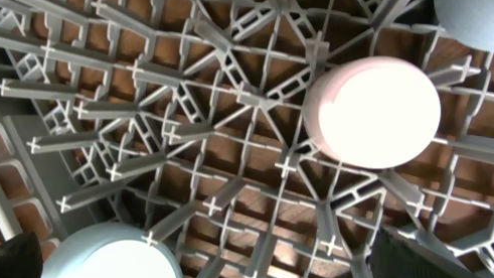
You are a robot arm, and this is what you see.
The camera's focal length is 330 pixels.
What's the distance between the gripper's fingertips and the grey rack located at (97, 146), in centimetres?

25.5

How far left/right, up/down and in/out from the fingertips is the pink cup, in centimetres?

8.3 right, 1.7 up and 8.7 forward

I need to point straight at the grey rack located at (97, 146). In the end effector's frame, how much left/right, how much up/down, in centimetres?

11.3 left and 7.0 down

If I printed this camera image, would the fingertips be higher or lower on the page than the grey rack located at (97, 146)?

lower

